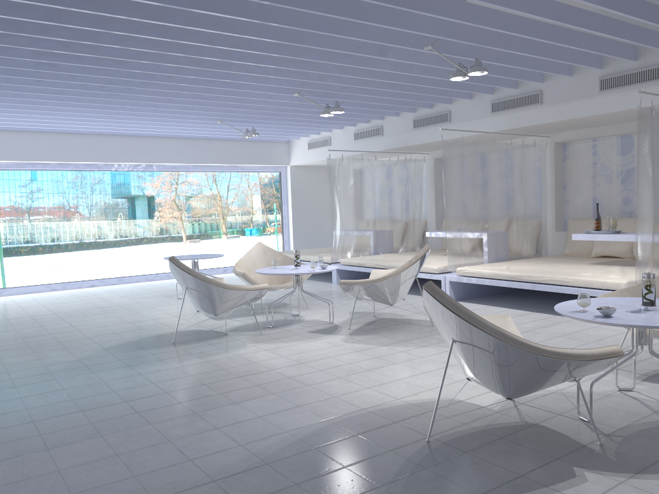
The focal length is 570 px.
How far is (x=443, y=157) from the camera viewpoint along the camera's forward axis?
6476 millimetres

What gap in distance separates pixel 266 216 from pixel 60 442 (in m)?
10.2

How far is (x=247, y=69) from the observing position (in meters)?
5.53

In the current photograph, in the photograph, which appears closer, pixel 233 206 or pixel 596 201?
pixel 596 201

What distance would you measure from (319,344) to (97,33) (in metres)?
3.00

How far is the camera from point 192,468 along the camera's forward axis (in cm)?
249

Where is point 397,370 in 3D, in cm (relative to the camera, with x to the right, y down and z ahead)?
(46, 84, 387)

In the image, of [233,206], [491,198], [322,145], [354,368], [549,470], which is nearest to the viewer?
[549,470]

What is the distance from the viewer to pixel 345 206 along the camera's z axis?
27.8 ft

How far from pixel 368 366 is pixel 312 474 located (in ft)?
5.41

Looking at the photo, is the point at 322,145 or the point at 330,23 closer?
the point at 330,23

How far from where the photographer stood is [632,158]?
22.7 feet

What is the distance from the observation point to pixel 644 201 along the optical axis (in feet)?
15.7

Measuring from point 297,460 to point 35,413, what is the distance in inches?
68.0

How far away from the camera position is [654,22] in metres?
4.43

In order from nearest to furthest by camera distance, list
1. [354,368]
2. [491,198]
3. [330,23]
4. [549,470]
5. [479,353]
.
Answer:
[549,470] < [479,353] < [354,368] < [330,23] < [491,198]

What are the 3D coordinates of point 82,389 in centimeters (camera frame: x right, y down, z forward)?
(-161, 93, 371)

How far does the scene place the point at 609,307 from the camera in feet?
9.22

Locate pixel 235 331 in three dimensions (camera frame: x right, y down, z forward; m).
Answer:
(-0.88, 0.79, 5.35)

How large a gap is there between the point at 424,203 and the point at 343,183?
202cm

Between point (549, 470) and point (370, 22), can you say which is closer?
point (549, 470)

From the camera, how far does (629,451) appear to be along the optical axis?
8.18 feet

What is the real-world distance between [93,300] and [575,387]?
637 cm
